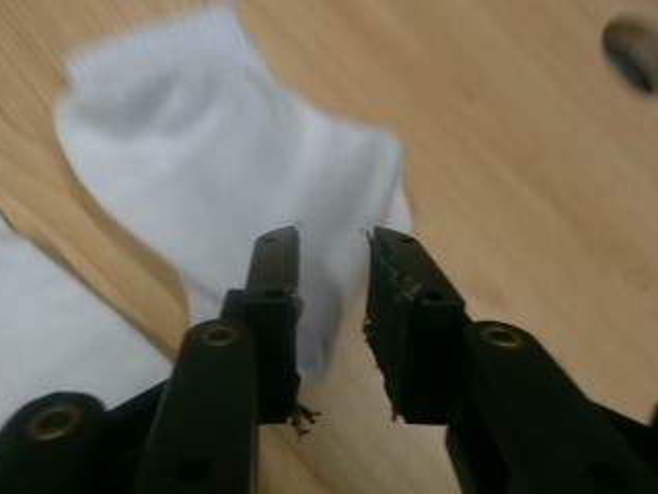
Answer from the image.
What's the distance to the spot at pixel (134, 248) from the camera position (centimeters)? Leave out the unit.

14.9

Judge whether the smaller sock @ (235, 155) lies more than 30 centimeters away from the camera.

nope

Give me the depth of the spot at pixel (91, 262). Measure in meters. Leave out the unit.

0.144

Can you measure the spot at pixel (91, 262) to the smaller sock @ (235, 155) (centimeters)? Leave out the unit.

6.3

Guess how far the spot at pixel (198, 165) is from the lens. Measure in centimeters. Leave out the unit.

16.0

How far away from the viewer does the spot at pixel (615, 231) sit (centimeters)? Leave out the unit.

21.1

